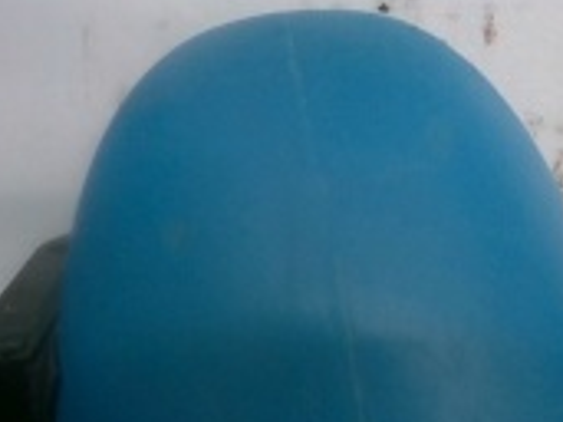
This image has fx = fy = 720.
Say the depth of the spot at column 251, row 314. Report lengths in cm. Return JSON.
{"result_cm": 7.0}

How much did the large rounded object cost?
I can't tell its price from the photo.

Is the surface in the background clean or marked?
It is marked with some brownish spots.

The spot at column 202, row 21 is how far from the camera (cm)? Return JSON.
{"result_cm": 21.1}

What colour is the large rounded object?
The large rounded object is blue.

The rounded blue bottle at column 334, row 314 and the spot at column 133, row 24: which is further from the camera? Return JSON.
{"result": "spot at column 133, row 24"}

